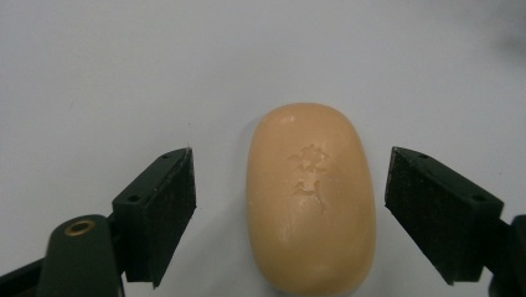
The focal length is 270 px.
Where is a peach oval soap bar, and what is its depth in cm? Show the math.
Position in the image: (310, 204)
Edges: (248, 204), (373, 195)
Size in pixels = sqrt((373 - 248)**2 + (204 - 195)**2) = 125 px
True size ~ 5.6 cm
Distance from the camera = focal length * true size / size in pixels = 270 * 5.6 / 125 = 12.1 cm
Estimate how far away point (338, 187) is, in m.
0.117
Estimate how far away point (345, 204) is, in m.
0.114
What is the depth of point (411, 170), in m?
0.084
